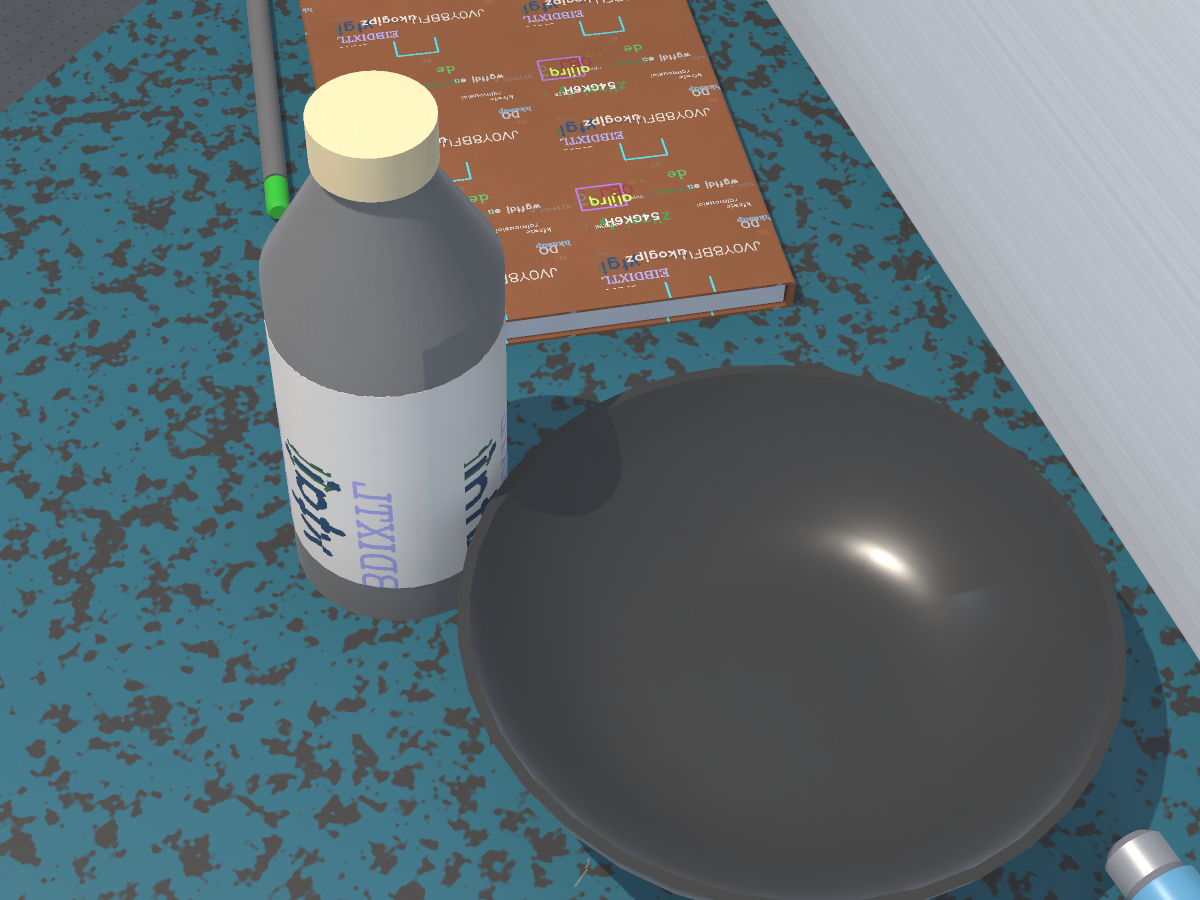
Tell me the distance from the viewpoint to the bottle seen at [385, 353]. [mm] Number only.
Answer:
471
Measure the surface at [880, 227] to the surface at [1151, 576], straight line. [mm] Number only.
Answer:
155
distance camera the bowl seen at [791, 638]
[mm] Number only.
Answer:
547
